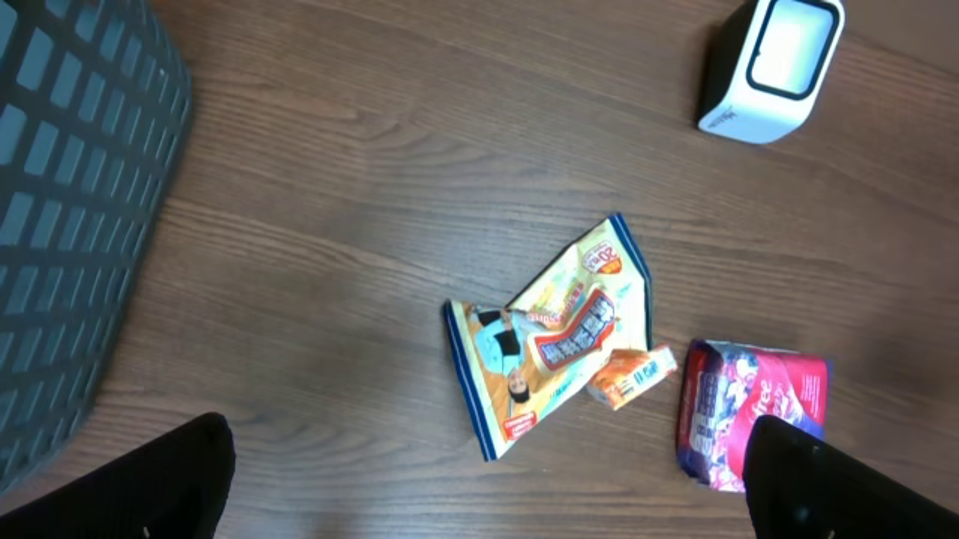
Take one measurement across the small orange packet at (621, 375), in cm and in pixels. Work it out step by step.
Physical size ~ 8.0 cm
Edges: (592, 396), (666, 346)
Size in the image = sqrt((666 - 592)**2 + (396 - 346)**2) = 89 px
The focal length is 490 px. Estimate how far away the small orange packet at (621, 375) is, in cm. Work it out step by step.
Distance = focal length * physical size / size in the image = 490 * 8.0 / 89 = 44.0 cm
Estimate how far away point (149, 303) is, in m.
0.412
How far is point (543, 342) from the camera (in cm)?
42.6
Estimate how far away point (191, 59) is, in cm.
42.5
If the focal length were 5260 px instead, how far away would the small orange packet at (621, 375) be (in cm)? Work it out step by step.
Distance = focal length * physical size / size in the image = 5260 * 8.0 / 89 = 472.8 cm
